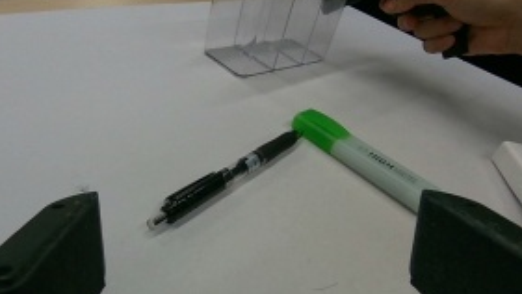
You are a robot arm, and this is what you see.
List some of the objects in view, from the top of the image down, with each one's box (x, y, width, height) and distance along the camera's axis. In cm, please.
1. green marker: [292, 110, 146, 104]; 30.4 cm
2. black pen: [147, 130, 152, 99]; 23.0 cm

